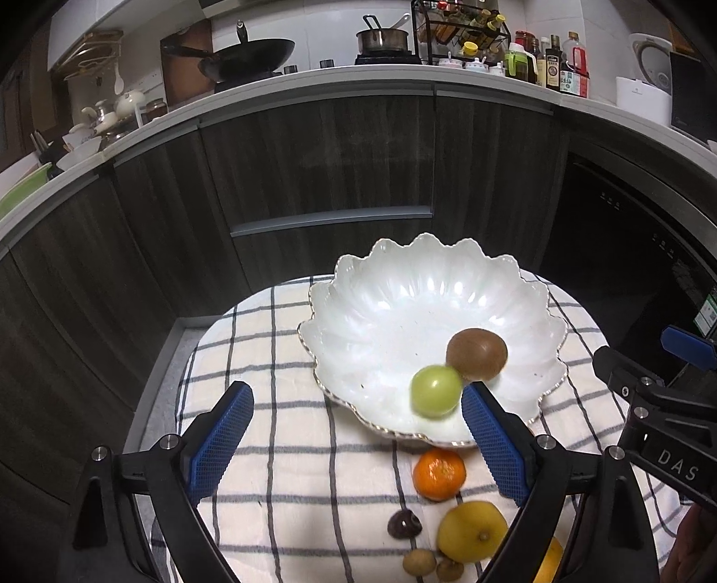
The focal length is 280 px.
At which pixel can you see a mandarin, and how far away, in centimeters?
(439, 473), 18.5 centimeters

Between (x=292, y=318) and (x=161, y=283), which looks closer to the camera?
(x=292, y=318)

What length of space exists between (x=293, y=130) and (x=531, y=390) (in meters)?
0.700

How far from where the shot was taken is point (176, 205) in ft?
2.261

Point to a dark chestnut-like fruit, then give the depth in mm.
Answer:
[404,524], 164 mm

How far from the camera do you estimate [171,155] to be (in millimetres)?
589

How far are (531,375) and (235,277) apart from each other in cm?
87.8

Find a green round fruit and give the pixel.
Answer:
[434,391]

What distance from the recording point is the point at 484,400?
92 mm

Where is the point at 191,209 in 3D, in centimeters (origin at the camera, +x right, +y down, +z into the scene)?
(-49.4, -25.0, 70.6)

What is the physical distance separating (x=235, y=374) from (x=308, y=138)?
0.568 meters

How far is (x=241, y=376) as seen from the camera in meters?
0.311

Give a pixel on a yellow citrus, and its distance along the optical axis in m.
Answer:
(471, 531), 0.126 m

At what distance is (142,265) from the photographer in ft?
2.565

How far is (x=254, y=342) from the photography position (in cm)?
35.2

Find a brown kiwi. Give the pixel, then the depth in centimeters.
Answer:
(475, 353), 25.3 centimeters

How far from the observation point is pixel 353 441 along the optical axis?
24.6 centimetres

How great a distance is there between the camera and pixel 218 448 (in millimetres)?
71

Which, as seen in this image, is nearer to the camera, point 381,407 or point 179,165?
point 381,407

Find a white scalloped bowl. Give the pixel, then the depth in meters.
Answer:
(397,289), 0.380 meters

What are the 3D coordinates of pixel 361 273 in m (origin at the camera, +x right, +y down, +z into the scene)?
(0.004, -0.023, 0.366)

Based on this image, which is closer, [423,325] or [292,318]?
[423,325]

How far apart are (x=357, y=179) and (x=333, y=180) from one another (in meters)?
0.062
